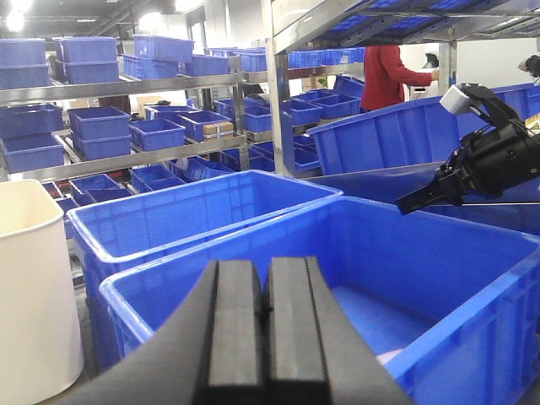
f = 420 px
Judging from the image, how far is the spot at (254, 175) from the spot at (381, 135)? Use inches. approx 11.9 in
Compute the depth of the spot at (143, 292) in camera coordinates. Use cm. I'd estimate 50.3 cm.
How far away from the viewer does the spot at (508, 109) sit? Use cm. Around 41.9 cm.
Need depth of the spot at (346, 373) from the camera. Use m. About 0.073 m.
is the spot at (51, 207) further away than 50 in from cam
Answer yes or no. No
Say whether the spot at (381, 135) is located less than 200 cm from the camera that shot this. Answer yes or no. Yes
